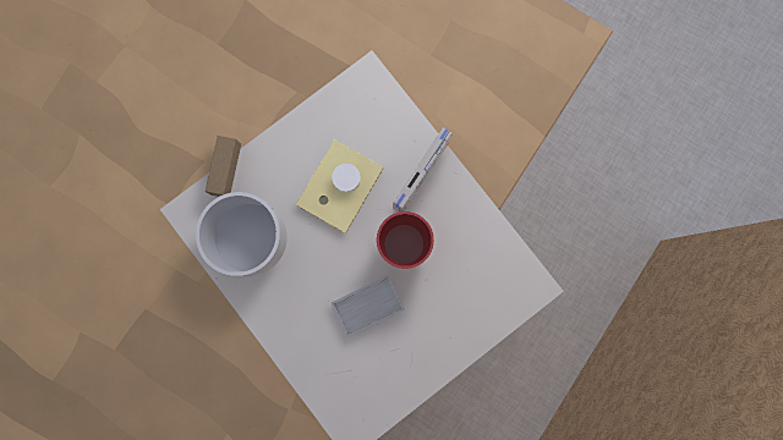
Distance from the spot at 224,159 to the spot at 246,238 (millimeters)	87
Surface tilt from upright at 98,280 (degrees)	90
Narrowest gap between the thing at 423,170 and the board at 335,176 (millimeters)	30
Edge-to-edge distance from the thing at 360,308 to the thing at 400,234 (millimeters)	13
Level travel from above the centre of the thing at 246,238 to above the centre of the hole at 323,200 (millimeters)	88
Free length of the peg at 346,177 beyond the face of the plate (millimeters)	14
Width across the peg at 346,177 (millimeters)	29
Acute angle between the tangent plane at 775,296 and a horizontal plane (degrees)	90
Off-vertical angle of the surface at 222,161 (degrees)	90
